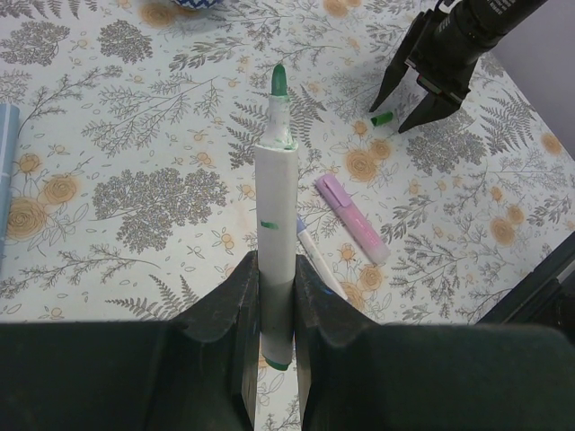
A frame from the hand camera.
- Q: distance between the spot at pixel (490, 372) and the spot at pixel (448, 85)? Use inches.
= 16.9
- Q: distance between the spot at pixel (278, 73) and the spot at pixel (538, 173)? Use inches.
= 23.4
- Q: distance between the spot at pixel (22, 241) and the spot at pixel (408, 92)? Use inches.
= 19.8
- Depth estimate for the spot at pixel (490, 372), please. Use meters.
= 0.031
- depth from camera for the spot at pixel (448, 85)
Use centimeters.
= 39.1
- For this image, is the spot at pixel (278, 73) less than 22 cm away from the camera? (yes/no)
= yes
